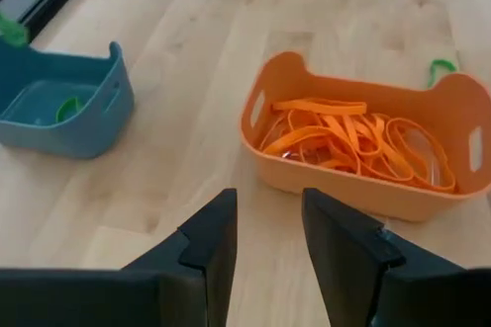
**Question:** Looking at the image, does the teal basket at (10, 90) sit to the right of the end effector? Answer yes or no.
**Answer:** no

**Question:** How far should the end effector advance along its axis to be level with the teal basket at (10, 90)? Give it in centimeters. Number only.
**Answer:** 23.0

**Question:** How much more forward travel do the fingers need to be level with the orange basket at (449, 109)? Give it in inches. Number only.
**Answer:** 5.1

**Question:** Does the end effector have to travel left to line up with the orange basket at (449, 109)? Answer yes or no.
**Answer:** no

